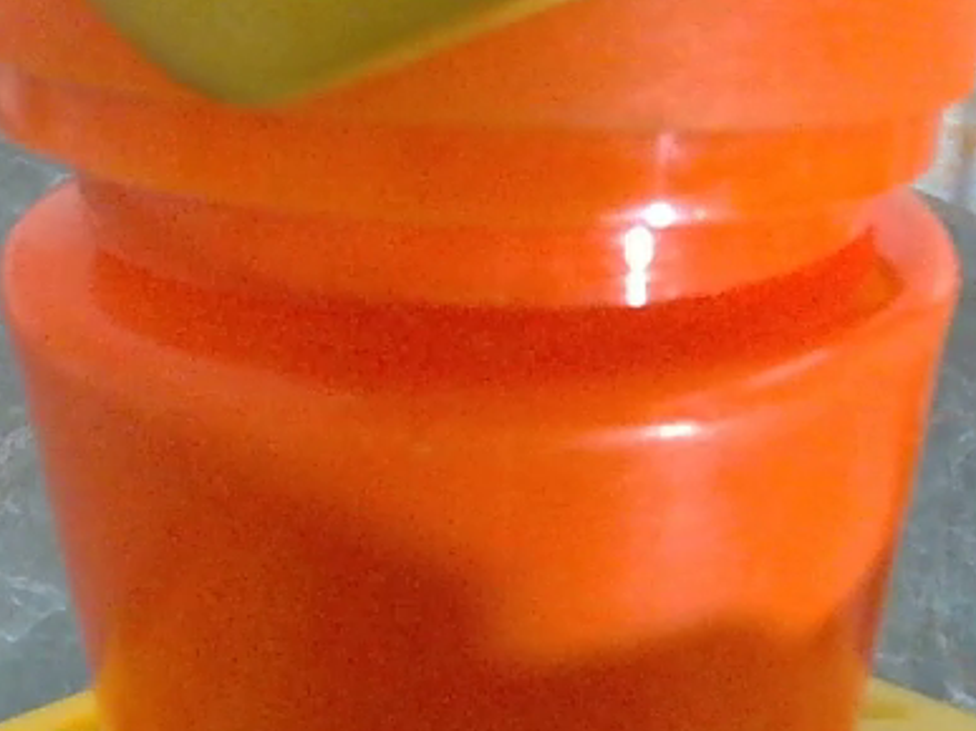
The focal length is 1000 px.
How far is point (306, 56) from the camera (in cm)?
4.0
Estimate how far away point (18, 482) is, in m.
0.310
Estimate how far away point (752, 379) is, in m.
0.046
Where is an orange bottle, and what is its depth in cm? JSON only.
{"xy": [480, 389], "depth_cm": 4.5}
